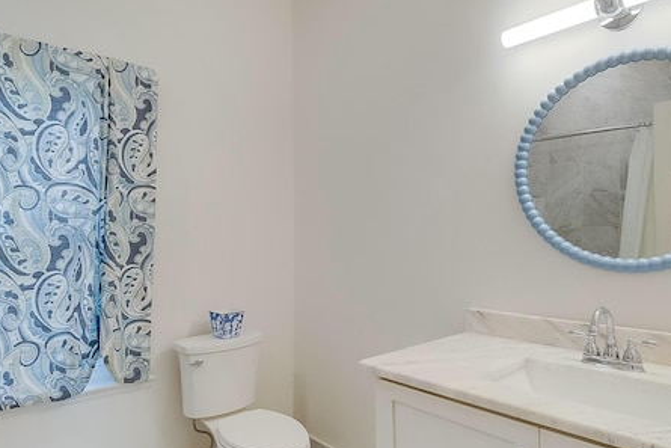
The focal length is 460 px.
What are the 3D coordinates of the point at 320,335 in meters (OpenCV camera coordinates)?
(-0.08, 0.59, 2.38)

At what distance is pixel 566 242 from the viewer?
4.99ft

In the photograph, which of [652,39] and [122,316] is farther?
[122,316]

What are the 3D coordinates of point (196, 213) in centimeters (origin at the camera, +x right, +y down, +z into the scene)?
(-66, -5, 218)

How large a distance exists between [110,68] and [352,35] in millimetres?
1092

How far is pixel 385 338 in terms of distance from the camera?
2.06 metres

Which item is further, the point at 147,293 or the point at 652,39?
the point at 147,293

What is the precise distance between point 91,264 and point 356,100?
138 centimetres

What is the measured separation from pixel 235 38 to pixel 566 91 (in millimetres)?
1586

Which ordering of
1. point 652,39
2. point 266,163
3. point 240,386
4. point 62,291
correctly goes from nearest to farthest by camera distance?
point 652,39 < point 62,291 < point 240,386 < point 266,163

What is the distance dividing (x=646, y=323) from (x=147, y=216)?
1.82 m

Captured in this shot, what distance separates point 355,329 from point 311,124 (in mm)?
1090

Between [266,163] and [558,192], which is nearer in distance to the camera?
[558,192]

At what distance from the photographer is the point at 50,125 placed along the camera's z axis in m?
1.72

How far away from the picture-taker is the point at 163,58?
2.11 metres

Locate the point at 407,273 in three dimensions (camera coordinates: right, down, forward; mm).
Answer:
(307, 218, 1979)

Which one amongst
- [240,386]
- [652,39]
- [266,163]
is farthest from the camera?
[266,163]

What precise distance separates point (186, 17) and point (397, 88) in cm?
105

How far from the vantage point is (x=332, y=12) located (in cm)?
239

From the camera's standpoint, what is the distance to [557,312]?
1533mm

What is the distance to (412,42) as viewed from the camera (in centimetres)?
201

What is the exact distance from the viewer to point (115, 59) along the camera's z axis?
1.93 meters

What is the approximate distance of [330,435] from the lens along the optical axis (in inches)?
90.1
